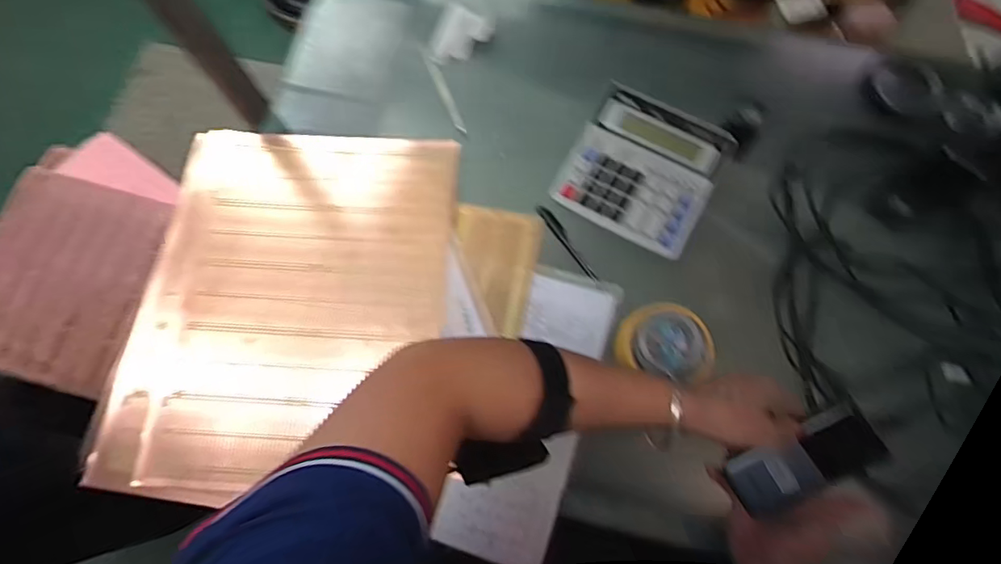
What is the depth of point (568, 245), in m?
0.61
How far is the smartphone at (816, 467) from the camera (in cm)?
46.4
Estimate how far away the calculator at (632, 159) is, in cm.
62.0
